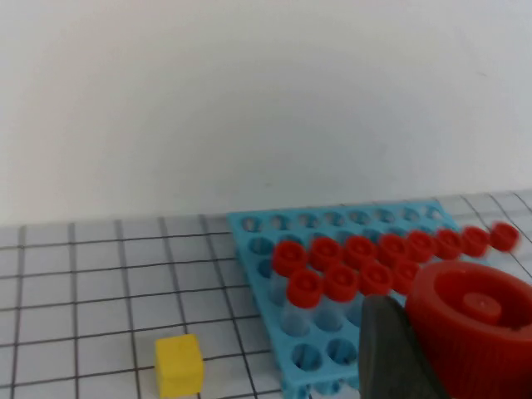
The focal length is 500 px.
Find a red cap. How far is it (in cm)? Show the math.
Pixel: (305, 286)
Opposite edges: (298, 307), (311, 270)
Apparent size = √((311 − 298)² + (307 − 270)²) = 39 px
True size ≈ 3.2 cm
Depth = focal length × true size / apparent size = 500 × 3.2 / 39 = 41.0 cm
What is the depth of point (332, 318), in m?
0.455
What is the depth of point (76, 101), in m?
0.513
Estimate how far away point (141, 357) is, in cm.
47.1
